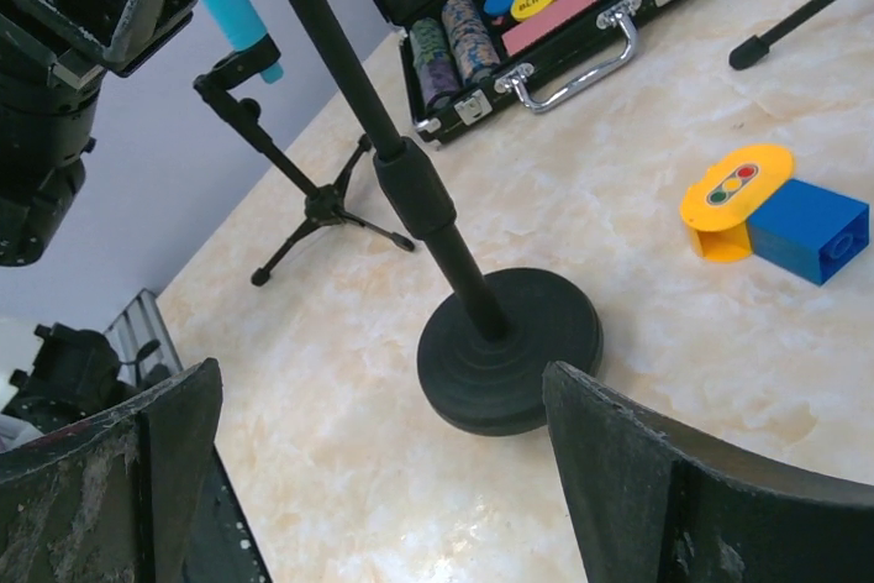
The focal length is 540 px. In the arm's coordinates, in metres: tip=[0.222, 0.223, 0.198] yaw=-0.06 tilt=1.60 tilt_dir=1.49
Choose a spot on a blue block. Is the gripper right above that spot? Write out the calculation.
Blue block: at (809, 225)
Spot straight below the gripper: (597, 551)
Error right in the picture ≈ 0.147 m
Error up in the picture ≈ 0.115 m
Picture right, in the arm's axes = (cos(yaw), sin(yaw)) = (cos(-0.06), sin(-0.06)) = (0.998, -0.060)
Picture up, in the arm's axes = (-sin(yaw), cos(yaw)) = (0.060, 0.998)
Move = error right * picture right + error up * picture up = 0.147 * (0.998, -0.060) + 0.115 * (0.060, 0.998) = (0.154, 0.106) m
Goal = tip + move = (0.222, 0.223) + (0.154, 0.106) = (0.376, 0.329) m
Length of the move = sqrt(0.154^2 + 0.106^2) = 0.187 m
Lined up (within 0.02 m)? 0.187 >= 0.02, so no
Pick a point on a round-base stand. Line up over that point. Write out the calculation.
Round-base stand: at (478, 373)
Spot straight below the gripper: (597, 551)
Error right in the picture ≈ -0.028 m
Error up in the picture ≈ 0.086 m
Picture right, in the arm's axes = (cos(yaw), sin(yaw)) = (cos(-0.06), sin(-0.06)) = (0.998, -0.060)
Picture up, in the arm's axes = (-sin(yaw), cos(yaw)) = (0.060, 0.998)
Move = error right * picture right + error up * picture up = -0.028 * (0.998, -0.060) + 0.086 * (0.060, 0.998) = (-0.023, 0.088) m
Goal = tip + move = (0.222, 0.223) + (-0.023, 0.088) = (0.199, 0.311) m
Length of the move = sqrt((-0.023)^2 + 0.088^2) = 0.091 m
Lined up before moving (within 0.02 m)? 0.091 >= 0.02, so no
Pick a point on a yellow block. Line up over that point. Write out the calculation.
Yellow block: at (751, 173)
Spot straight below the gripper: (597, 551)
Error right in the picture ≈ 0.141 m
Error up in the picture ≈ 0.161 m
Picture right, in the arm's axes = (cos(yaw), sin(yaw)) = (cos(-0.06), sin(-0.06)) = (0.998, -0.060)
Picture up, in the arm's axes = (-sin(yaw), cos(yaw)) = (0.060, 0.998)
Move = error right * picture right + error up * picture up = 0.141 * (0.998, -0.060) + 0.161 * (0.060, 0.998) = (0.150, 0.152) m
Goal = tip + move = (0.222, 0.223) + (0.150, 0.152) = (0.372, 0.375) m
Length of the move = sqrt(0.150^2 + 0.152^2) = 0.214 m
Lined up before moving (within 0.02 m)? 0.214 >= 0.02, so no
